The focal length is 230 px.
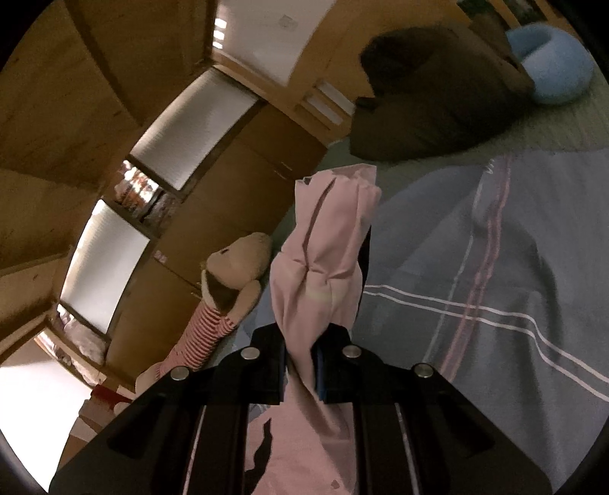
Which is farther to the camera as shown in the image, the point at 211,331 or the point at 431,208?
the point at 211,331

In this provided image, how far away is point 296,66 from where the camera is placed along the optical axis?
80.7 centimetres

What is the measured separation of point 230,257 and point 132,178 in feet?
3.166

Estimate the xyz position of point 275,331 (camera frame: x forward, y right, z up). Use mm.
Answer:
(95, -11, -36)

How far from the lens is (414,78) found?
40.1 centimetres

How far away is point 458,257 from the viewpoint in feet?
0.835

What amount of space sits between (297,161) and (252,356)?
124.4 centimetres

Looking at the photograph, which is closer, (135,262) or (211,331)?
(211,331)

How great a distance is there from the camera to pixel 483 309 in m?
0.190

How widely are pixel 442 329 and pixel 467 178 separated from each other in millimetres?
245

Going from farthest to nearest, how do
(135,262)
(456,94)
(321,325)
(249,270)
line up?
1. (135,262)
2. (249,270)
3. (456,94)
4. (321,325)

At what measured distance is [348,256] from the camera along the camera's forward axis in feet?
0.301

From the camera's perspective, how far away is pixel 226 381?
62 millimetres

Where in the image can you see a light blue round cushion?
(552,64)

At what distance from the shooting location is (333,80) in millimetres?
782

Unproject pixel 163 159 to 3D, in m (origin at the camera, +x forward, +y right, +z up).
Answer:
(1.013, -0.724, 0.456)

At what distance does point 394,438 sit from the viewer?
1.55 inches

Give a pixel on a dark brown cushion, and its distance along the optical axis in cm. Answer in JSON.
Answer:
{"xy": [438, 99], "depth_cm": 34.3}

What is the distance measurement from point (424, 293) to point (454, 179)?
20.3 centimetres
